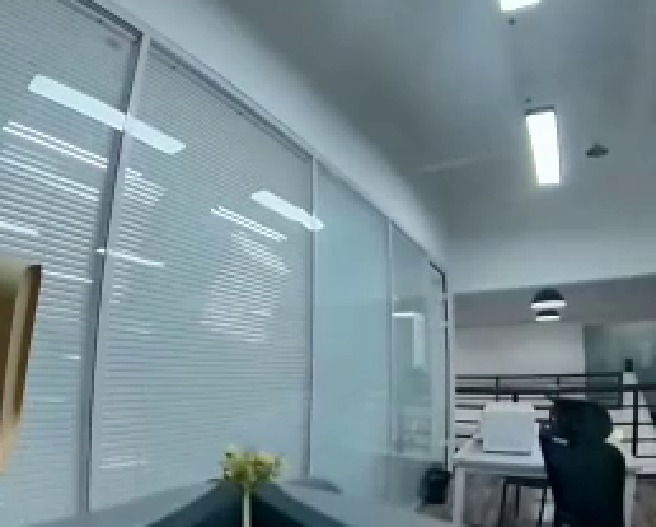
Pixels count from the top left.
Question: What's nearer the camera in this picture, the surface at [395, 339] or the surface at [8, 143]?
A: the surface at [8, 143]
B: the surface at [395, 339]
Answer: A

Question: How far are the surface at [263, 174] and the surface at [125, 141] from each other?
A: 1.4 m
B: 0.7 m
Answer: B

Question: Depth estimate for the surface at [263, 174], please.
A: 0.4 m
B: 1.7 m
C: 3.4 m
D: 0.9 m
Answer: B

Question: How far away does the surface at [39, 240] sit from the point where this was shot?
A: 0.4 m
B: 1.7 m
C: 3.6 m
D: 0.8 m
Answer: D

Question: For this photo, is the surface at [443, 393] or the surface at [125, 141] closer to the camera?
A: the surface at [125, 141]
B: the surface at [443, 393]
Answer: A

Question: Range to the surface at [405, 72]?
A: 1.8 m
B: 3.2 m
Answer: B

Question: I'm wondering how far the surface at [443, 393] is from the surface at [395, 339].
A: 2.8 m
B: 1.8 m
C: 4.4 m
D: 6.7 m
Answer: B

